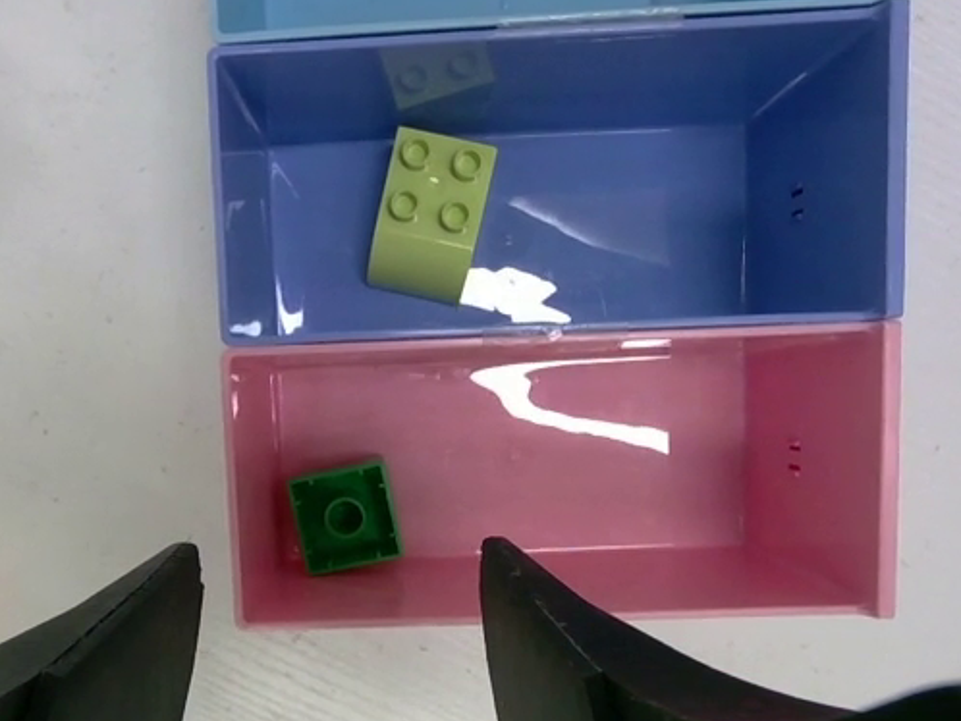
Question: width of the green brick at (344, 506)?
Answer: About 3.1cm.

Question: distance from the pink plastic tray at (691, 473) to the green brick at (344, 506)?
Answer: About 11.9cm.

